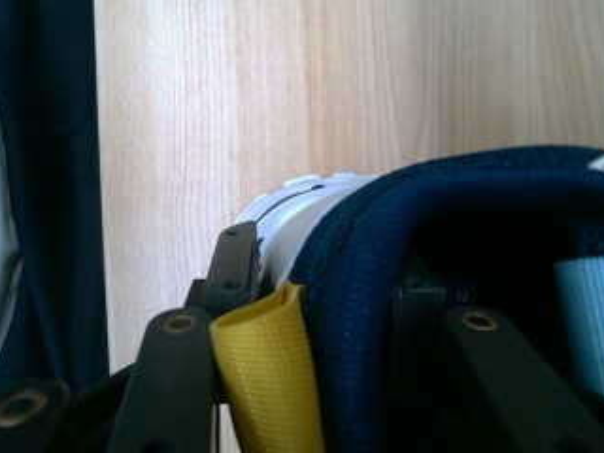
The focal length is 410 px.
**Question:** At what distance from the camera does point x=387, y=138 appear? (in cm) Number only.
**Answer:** 16

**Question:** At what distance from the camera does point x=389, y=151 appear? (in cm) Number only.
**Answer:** 16

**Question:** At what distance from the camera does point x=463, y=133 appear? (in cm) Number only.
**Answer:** 16

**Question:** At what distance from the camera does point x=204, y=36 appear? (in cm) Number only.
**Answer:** 16

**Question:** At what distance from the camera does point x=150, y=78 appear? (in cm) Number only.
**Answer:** 16

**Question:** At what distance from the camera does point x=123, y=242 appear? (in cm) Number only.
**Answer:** 16

